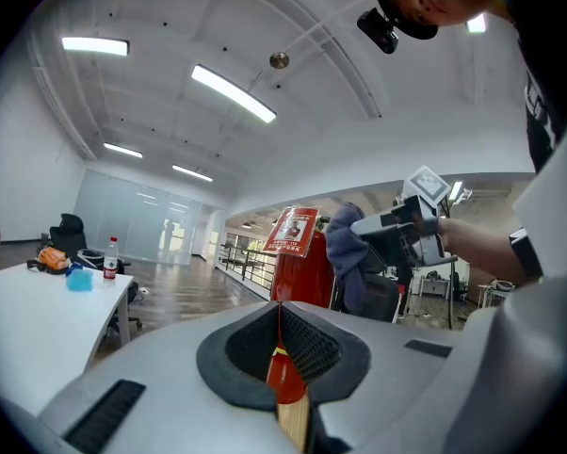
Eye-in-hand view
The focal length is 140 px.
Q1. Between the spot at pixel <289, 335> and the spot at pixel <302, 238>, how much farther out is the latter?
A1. 0.19 m.

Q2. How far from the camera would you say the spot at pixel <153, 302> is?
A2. 1.50 m.

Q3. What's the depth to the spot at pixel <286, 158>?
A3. 3.40 m.

